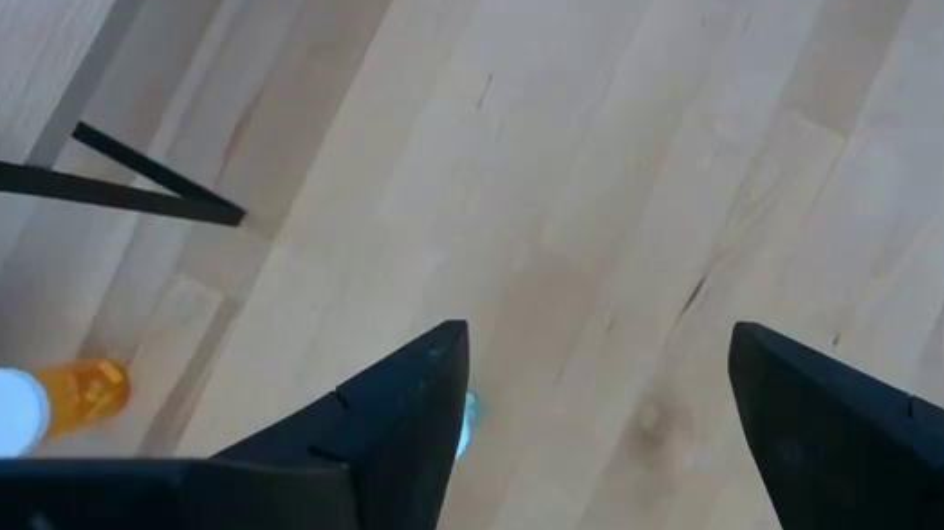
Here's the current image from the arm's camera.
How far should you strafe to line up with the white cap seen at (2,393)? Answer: Close to 0.274 metres left.
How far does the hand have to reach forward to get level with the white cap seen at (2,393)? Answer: Looks like 0.144 metres.
